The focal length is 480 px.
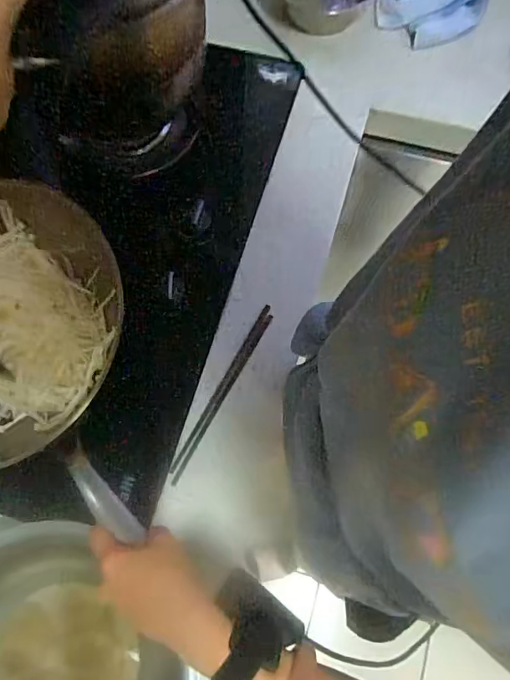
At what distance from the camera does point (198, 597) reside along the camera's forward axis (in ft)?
1.049

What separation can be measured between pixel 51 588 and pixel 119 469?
0.149 meters

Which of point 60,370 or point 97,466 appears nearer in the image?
point 60,370

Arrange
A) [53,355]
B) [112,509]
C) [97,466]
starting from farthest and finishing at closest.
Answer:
[97,466]
[53,355]
[112,509]

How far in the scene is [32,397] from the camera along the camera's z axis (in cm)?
46.0

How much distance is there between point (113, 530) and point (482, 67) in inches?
36.03

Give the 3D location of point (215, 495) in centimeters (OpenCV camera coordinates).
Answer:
(-4.9, 18.5, 53.0)

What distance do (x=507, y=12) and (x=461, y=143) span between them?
0.748ft

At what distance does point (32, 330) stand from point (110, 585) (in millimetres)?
257

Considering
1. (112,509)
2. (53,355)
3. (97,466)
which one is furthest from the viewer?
(97,466)

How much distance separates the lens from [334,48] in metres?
0.829

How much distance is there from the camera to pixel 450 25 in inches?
32.98

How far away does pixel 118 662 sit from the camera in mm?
452

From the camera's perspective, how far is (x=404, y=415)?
0.761 feet

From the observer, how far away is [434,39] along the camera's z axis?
84.2 centimetres

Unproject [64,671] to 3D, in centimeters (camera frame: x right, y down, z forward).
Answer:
(-20.5, 35.7, 44.9)

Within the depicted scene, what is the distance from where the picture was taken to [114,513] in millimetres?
379

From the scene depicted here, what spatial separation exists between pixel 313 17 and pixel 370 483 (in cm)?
76.2

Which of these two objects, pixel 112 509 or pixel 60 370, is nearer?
pixel 112 509

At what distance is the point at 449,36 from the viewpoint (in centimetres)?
84.4

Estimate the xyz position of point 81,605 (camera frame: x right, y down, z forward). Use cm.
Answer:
(-19.3, 29.6, 47.4)

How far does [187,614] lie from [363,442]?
182mm
